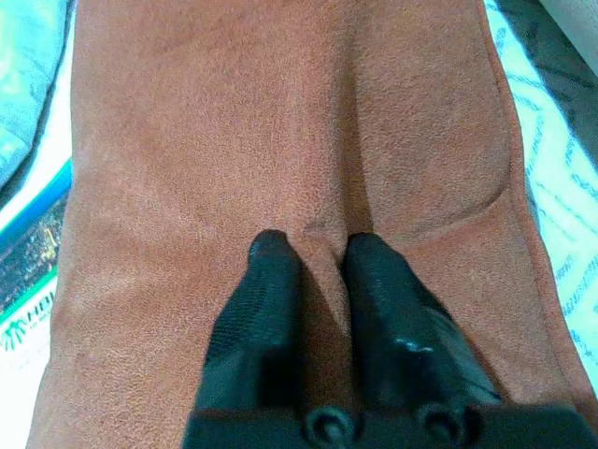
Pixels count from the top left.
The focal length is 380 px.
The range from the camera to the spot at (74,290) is 138 mm.
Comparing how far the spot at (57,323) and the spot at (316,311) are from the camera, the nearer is the spot at (316,311).
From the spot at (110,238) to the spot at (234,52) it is 77 mm.
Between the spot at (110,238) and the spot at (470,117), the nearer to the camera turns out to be the spot at (470,117).
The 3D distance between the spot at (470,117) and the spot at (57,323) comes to 159 mm.
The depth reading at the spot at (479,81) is 113 mm.
